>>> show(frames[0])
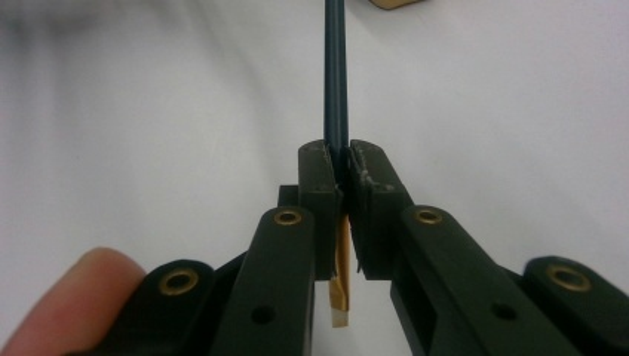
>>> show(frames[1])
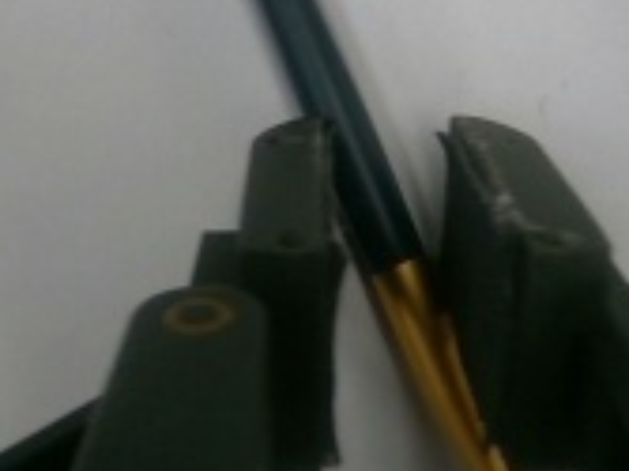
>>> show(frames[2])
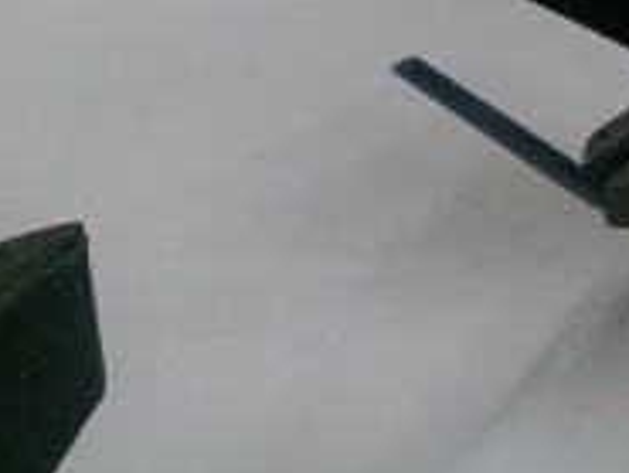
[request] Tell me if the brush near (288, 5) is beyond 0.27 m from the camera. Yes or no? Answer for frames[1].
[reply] No.
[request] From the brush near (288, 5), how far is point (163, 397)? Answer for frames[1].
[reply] Looks like 0.064 m.
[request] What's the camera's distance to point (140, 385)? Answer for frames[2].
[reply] It's roughly 0.206 m from the lens.
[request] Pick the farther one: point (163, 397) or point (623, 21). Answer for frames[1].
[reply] That would be point (623, 21).
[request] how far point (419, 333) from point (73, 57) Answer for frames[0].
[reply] Around 0.274 m, point to point.
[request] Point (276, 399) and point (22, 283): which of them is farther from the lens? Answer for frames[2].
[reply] The farther one is point (276, 399).
